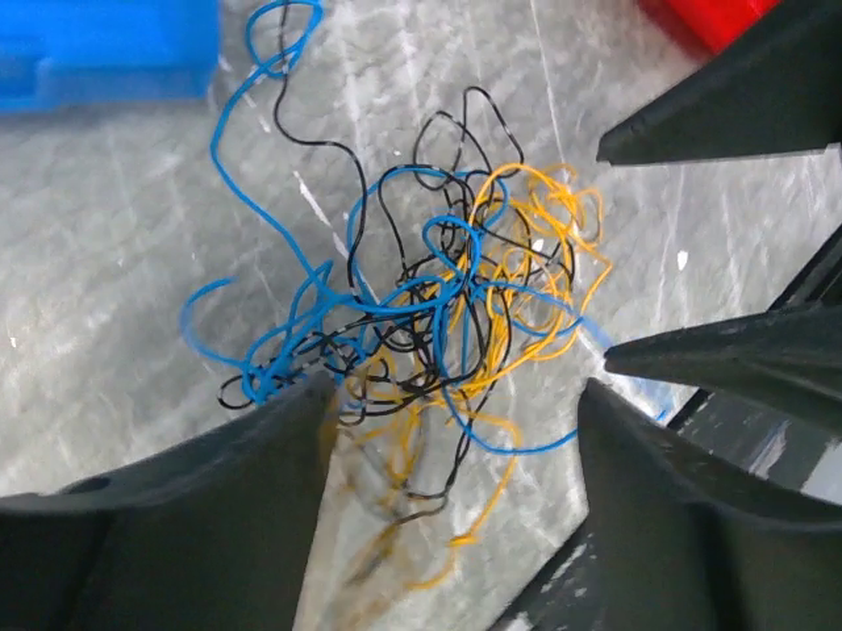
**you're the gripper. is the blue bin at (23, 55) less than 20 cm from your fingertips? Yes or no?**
yes

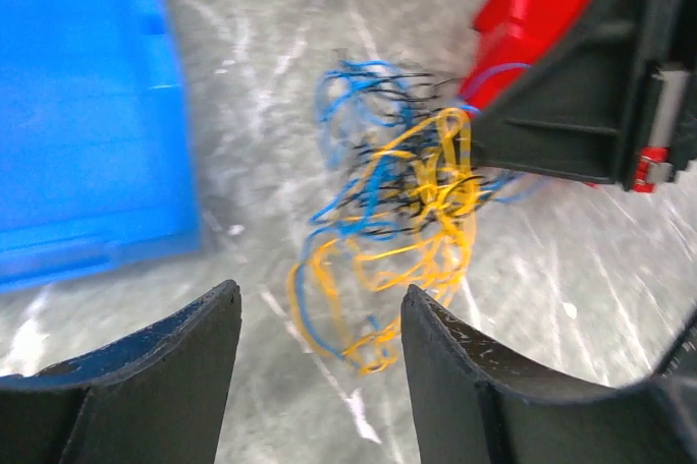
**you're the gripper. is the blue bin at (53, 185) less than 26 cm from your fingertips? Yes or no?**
yes

